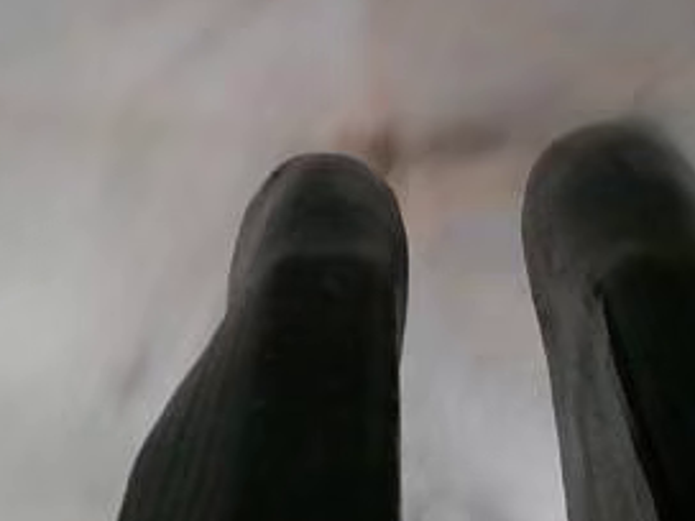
[request] From the camera, how far is point (180, 72)?
[reply] Somewhere near 0.647m.
[request] what is distance between point (180, 72) and point (144, 284)
[reply] About 0.137m, straight-line.
[request] What's the camera depth reading for point (100, 215)?
[reply] Maybe 0.672m.
[request] Between point (272, 146) and point (195, 113), what's the distance?
[reply] Best guess: 0.052m.
